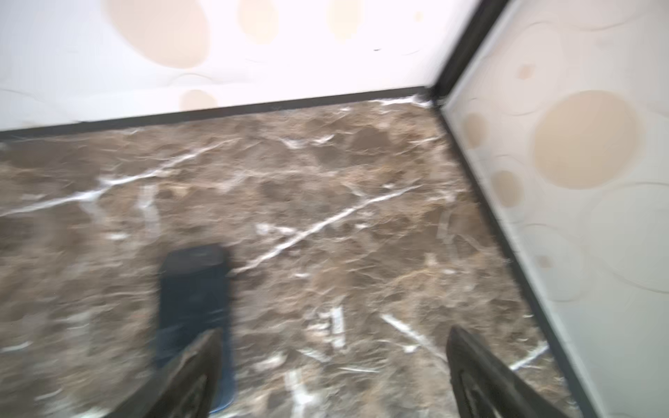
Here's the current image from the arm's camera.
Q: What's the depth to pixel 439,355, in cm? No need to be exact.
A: 26
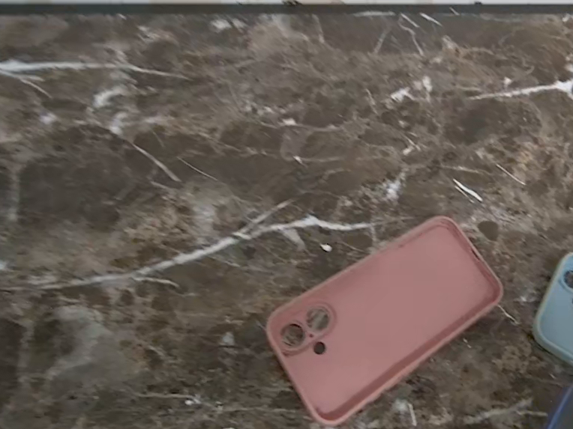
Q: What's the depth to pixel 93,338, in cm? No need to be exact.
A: 33
